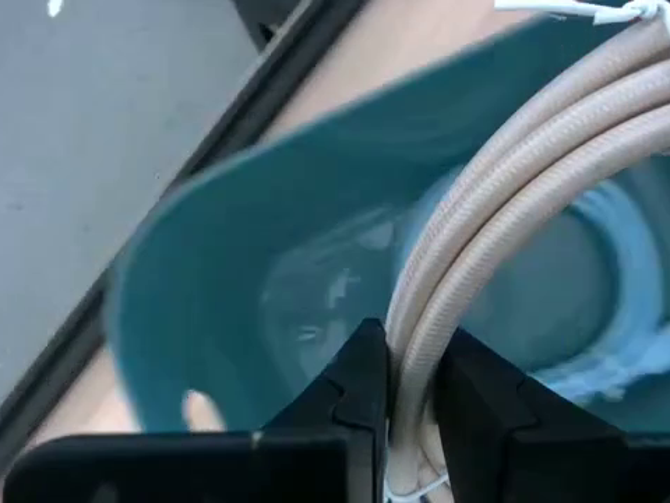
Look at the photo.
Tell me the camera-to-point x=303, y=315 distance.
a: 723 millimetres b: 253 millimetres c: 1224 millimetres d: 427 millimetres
b
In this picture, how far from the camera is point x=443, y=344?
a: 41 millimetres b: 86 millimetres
b
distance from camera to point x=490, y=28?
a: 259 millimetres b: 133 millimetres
a
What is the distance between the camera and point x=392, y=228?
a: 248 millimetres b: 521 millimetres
a
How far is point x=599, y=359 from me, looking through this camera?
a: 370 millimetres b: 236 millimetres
b
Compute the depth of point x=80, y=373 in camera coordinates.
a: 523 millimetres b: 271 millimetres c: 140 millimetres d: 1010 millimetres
b
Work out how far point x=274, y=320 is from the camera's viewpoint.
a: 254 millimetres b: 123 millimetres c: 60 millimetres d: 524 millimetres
a
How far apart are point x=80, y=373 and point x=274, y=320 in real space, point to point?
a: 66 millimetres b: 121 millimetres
b
